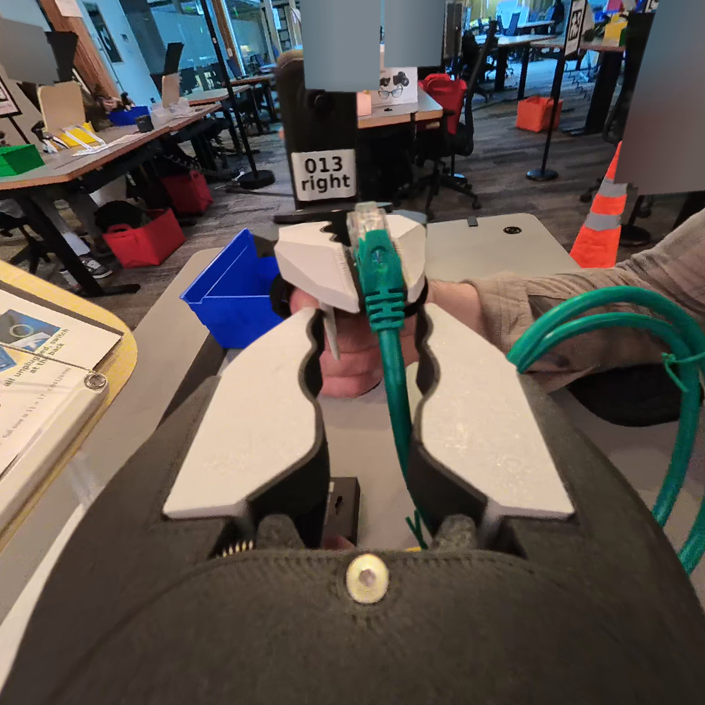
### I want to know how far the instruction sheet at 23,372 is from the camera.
It's roughly 23.6 centimetres from the lens.

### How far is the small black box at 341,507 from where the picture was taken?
The depth is 31.5 centimetres.

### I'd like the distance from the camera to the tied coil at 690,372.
Depth: 12.1 centimetres.

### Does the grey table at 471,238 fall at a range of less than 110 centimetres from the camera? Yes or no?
Yes.

